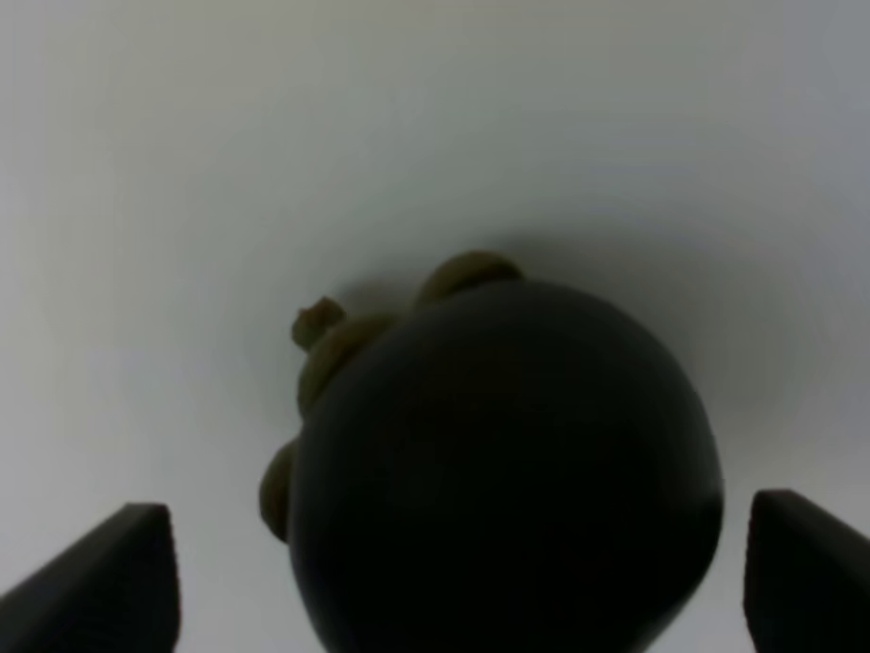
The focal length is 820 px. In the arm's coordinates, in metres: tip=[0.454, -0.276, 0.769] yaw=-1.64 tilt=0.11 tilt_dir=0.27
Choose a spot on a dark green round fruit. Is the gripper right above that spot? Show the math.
Dark green round fruit: pixel (503, 464)
Going straight down, the gripper lands at: (467, 542)
Offset right in the picture ≈ 0.005 m
Offset up in the picture ≈ 0.016 m
Picture right, in the arm's axes = (cos(yaw), sin(yaw)) = (cos(-1.64), sin(-1.64)) = (-0.069, -0.998)
Picture up, in the arm's axes = (-sin(yaw), cos(yaw)) = (0.998, -0.069)
Move = offset right × picture right + offset up × picture up = 0.005 × (-0.069, -0.998) + 0.016 × (0.998, -0.069) = (0.016, -0.006) m
Target = tip + move = (0.454, -0.276) + (0.016, -0.006) = (0.470, -0.282) m
Distance to move = √(0.016² + (-0.006)²) = 0.017 m
Lined up (within 0.02 m)? 0.017 < 0.02, so yes
